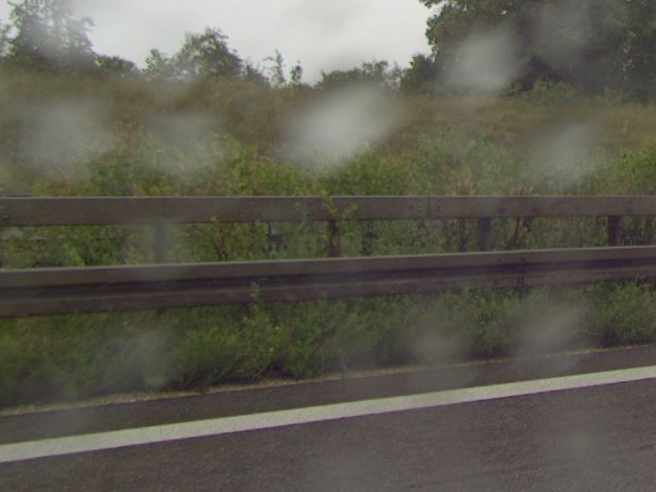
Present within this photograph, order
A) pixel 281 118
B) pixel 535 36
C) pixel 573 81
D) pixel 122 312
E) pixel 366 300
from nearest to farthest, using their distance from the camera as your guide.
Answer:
pixel 122 312, pixel 366 300, pixel 281 118, pixel 573 81, pixel 535 36

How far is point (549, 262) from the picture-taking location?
7719 millimetres

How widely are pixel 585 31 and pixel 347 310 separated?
1998 inches

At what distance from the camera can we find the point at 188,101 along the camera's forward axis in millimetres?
36360

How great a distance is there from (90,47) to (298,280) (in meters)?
59.2

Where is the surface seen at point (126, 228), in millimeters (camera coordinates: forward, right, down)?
(7943, -1573, -155)

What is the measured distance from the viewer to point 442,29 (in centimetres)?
6772

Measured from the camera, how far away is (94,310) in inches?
264

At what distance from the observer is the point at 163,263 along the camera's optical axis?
6.65 meters

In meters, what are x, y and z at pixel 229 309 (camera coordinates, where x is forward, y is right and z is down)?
(7.17, -0.69, 0.44)

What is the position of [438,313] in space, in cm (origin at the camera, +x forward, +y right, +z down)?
(721, 85, 50)

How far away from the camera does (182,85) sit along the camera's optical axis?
126 feet

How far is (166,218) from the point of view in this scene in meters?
7.24

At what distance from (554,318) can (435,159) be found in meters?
2.78

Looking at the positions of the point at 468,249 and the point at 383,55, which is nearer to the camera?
the point at 468,249

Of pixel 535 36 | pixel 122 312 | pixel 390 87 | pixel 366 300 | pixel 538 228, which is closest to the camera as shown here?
pixel 122 312

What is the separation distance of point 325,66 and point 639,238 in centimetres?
3496

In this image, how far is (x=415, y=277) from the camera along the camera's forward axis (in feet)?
24.2

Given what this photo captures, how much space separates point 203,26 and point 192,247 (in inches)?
2129

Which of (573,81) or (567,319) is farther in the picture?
(573,81)

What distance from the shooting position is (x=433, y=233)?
24.8 feet

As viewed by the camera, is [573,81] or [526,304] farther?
[573,81]

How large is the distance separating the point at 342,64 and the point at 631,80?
84.6 ft
